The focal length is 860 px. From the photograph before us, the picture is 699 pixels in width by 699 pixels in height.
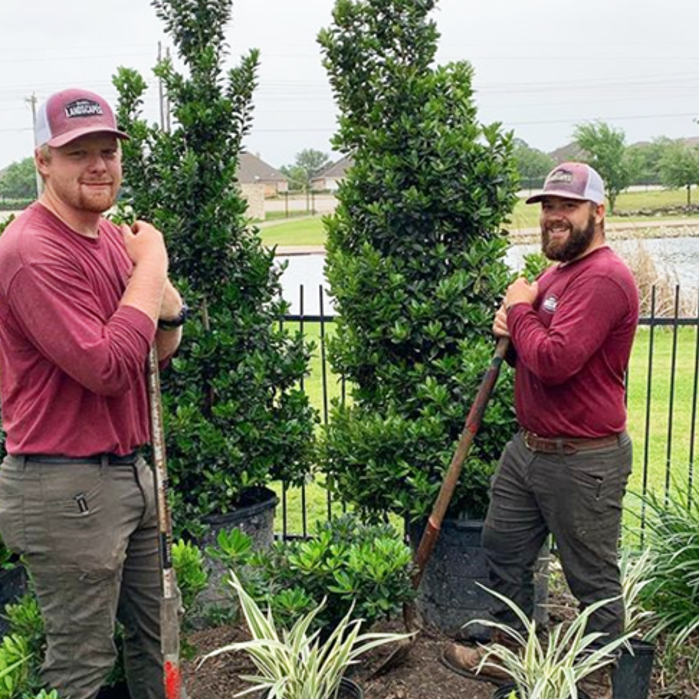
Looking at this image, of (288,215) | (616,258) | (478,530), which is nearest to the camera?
(616,258)

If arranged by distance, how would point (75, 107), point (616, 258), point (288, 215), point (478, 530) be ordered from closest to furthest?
point (75, 107) → point (616, 258) → point (478, 530) → point (288, 215)

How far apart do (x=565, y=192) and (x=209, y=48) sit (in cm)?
233

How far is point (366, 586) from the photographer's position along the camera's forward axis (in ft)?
12.1

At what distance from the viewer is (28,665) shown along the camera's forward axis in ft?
9.98

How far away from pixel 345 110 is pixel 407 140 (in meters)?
0.50

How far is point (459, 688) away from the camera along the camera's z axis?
13.5 ft

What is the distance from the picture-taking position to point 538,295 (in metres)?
3.84

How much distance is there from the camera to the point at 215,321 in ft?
16.2

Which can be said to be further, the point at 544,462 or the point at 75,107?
the point at 544,462

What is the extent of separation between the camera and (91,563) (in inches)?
111

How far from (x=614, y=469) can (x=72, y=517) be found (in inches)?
86.8

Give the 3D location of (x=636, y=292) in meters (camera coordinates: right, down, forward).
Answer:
(1.18, -0.23, 3.55)

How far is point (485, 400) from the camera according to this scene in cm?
399

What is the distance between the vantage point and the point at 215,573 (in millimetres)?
4892

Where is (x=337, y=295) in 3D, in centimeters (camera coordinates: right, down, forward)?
(-7, -30, 480)

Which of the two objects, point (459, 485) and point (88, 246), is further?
point (459, 485)

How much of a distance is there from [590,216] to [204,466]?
2.44m

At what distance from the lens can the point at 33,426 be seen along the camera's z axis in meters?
2.77

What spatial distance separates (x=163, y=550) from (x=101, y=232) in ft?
3.82

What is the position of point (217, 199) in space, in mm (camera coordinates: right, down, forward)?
(-748, -854, 4860)

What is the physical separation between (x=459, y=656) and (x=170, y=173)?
2.96 metres

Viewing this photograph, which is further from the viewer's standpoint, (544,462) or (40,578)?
(544,462)
